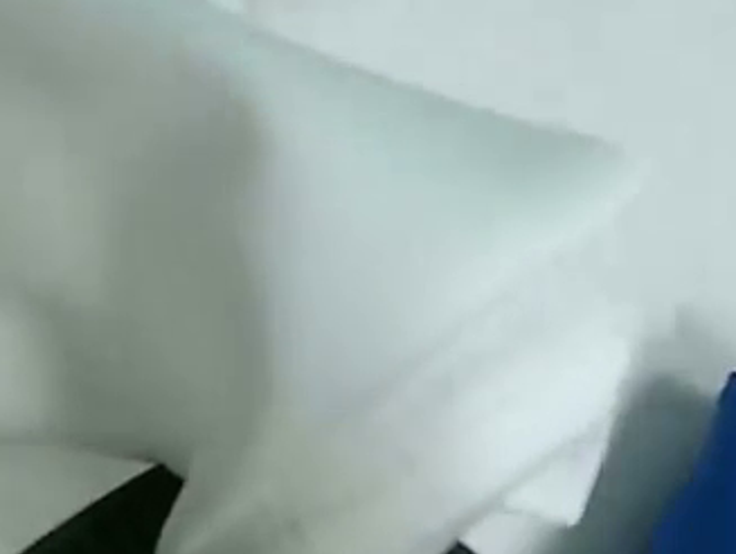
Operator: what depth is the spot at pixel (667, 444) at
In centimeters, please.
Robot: 21.9 centimeters
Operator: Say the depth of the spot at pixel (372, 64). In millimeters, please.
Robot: 210 millimeters
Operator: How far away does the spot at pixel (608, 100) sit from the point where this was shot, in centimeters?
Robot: 21.8 centimeters
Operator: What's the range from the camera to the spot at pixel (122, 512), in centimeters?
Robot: 9.9 centimeters
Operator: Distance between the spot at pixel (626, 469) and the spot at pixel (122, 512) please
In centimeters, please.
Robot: 14.4 centimeters
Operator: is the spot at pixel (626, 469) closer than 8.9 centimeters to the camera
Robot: no
